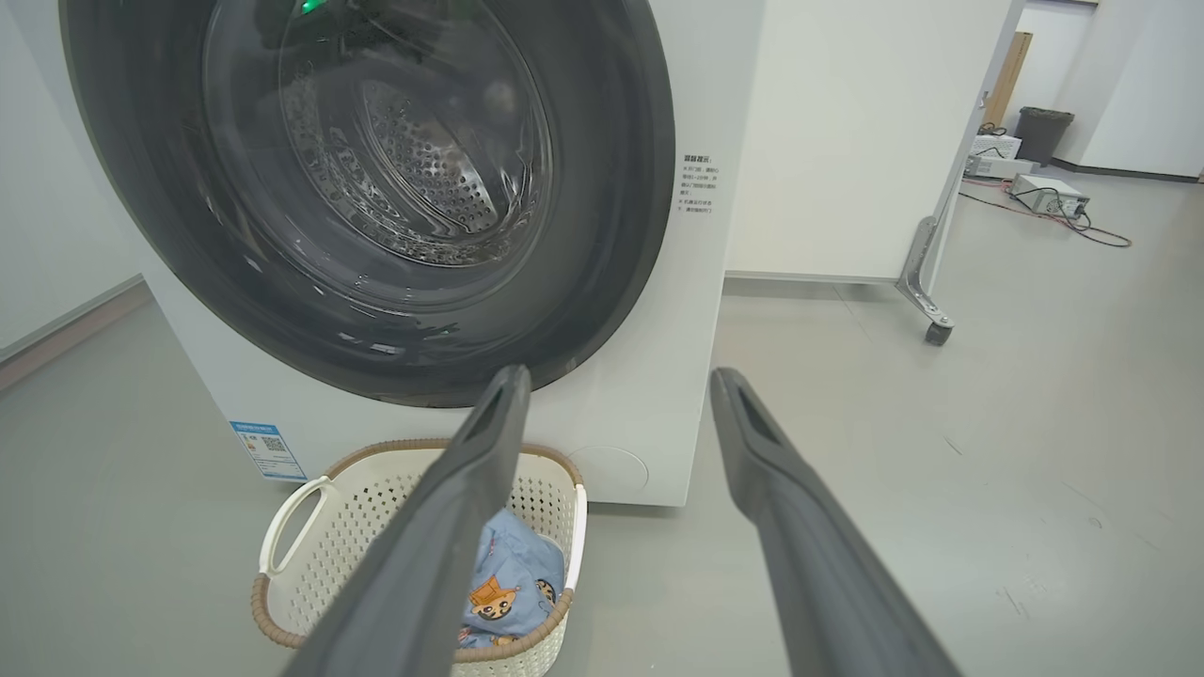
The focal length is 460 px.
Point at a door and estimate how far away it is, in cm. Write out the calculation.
Pixel: (611, 234)
Endpoints: (123, 204), (669, 204)
Size in the image = 669 − 123 = 546 px
True size ≈ 41.3 cm
Distance = focal length × true size ÷ size in the image = 460 × 41.3 ÷ 546 = 34.8 cm
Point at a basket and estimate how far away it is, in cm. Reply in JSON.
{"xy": [311, 565], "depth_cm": 44.8}
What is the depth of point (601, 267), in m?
0.374
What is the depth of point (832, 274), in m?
1.055
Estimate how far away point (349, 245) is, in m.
0.435
